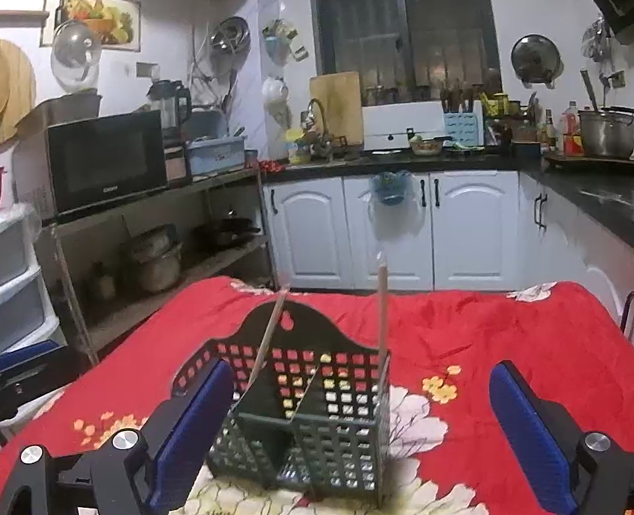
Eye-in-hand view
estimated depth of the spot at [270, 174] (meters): 1.87
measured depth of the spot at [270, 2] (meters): 1.96
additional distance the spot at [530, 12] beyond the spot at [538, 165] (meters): 0.33
